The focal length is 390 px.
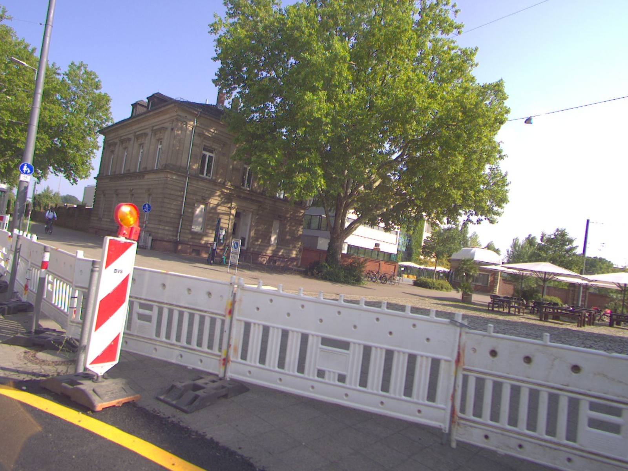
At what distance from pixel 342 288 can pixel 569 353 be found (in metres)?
14.7

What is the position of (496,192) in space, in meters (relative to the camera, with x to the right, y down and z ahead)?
(12.20, -2.77, 25.91)

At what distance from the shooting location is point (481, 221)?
25.8 m

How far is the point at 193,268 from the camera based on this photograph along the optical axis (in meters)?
20.1

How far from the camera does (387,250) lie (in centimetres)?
6892

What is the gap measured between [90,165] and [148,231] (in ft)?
73.7

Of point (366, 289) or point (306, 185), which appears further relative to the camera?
point (366, 289)

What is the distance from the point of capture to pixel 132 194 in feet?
99.9

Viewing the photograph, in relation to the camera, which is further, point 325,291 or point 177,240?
point 177,240

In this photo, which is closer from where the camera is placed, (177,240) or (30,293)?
(30,293)

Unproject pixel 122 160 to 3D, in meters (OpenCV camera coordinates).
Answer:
(-16.59, -6.24, 33.73)

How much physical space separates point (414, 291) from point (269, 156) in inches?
624

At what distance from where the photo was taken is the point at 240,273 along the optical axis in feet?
71.5

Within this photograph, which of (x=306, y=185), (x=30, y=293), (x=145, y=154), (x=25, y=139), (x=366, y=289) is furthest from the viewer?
(x=25, y=139)

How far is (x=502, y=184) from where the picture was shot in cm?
2618

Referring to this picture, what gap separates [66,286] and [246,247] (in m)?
26.4

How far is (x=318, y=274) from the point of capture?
91.7 ft

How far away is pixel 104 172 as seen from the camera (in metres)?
36.6

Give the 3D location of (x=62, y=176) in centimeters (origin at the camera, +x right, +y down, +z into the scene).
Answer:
(-2879, -649, 4456)

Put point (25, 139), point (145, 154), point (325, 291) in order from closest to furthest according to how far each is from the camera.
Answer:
point (325, 291)
point (145, 154)
point (25, 139)

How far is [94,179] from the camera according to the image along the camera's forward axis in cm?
3737

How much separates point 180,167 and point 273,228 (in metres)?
9.31

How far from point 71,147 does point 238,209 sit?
2116 cm
